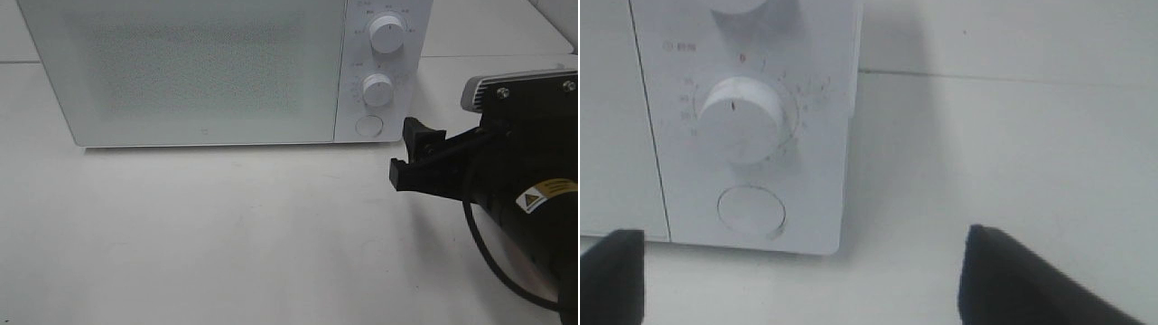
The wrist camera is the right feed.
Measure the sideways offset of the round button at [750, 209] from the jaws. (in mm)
24 mm left
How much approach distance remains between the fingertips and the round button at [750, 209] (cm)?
Approx. 15.0 cm
